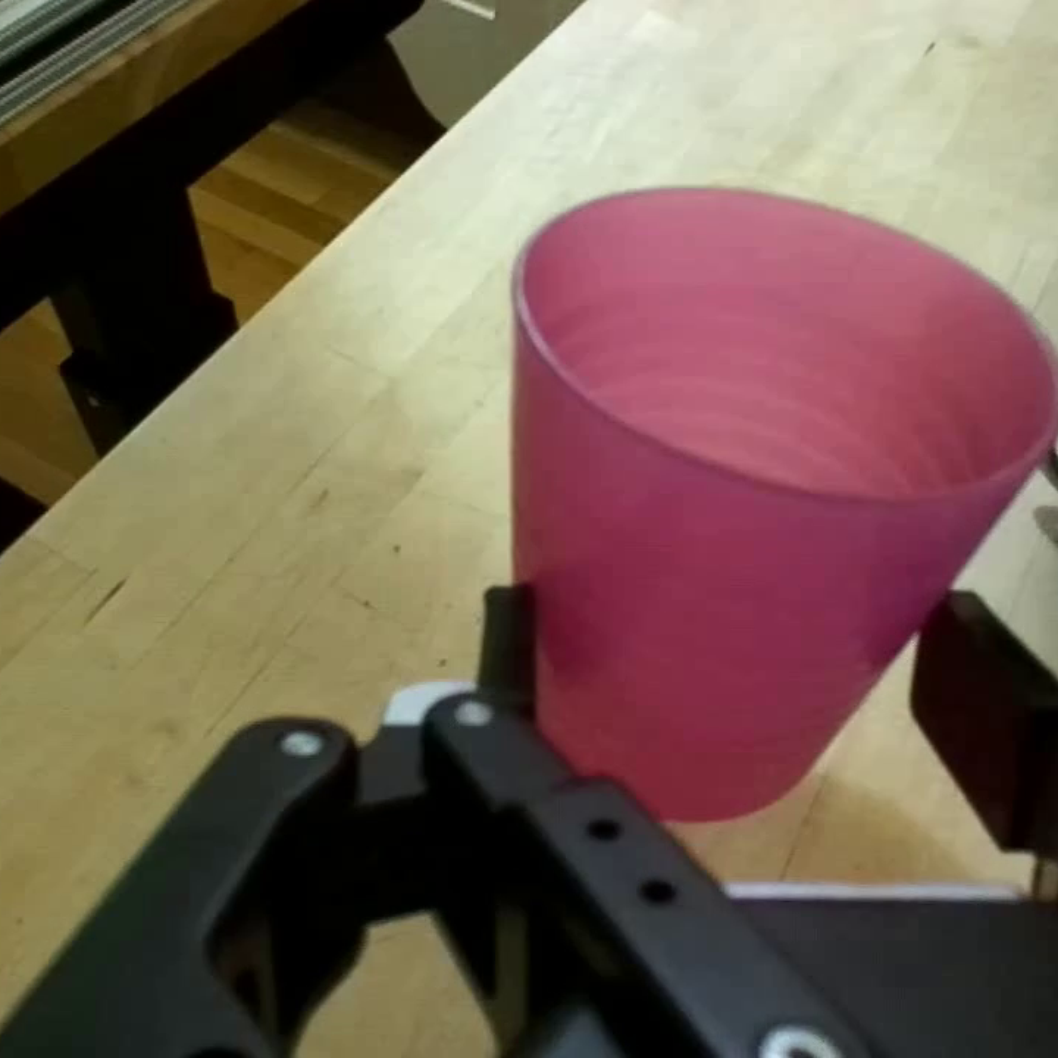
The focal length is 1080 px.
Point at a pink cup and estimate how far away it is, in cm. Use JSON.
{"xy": [789, 384], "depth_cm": 17.4}
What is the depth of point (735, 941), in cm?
7.9
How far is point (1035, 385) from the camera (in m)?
0.142
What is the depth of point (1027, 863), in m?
0.226
